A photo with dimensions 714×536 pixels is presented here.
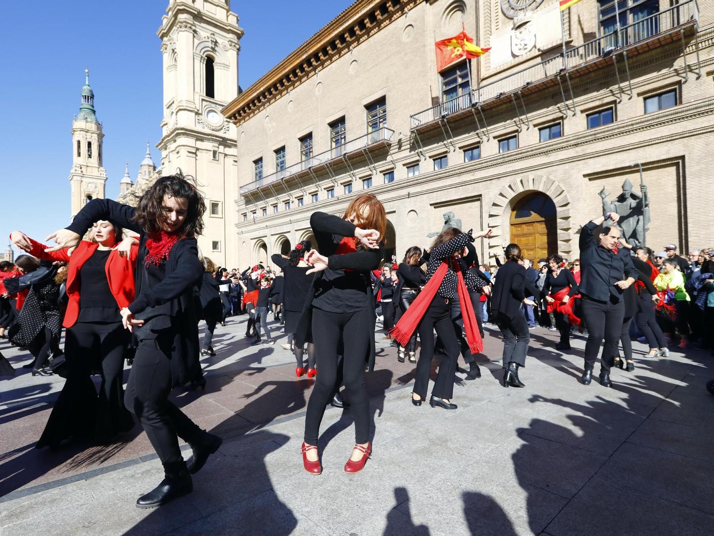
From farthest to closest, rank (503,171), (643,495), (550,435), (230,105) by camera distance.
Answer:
(230,105) → (503,171) → (550,435) → (643,495)

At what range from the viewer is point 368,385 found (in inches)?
211

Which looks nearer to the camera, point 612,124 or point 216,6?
point 612,124

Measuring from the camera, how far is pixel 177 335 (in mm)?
2473

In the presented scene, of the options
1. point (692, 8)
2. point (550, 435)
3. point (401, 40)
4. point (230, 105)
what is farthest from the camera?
point (230, 105)

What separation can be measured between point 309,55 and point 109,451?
3066 cm

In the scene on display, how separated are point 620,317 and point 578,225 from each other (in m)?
12.6

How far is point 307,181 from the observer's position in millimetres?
29725

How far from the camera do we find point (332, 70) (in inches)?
1098

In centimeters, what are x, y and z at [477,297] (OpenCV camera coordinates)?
(178, 44, 597)

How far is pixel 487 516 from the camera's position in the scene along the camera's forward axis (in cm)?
235

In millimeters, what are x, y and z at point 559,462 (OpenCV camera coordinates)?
(1518, 1457, 3031)

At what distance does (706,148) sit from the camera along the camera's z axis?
1360 centimetres

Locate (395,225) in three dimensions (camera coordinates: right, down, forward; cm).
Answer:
(221, -246, 2316)

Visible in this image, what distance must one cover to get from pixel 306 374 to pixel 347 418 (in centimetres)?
235

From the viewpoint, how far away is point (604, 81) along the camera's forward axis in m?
15.8

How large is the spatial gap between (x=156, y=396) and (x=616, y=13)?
19925 mm

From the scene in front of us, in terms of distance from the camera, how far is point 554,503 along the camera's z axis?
248 cm

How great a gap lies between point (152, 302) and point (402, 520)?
1887mm

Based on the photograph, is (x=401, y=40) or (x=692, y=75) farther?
(x=401, y=40)

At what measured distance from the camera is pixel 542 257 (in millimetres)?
17835

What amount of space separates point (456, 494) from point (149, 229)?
2.62 metres

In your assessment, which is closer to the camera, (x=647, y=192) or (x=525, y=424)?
(x=525, y=424)
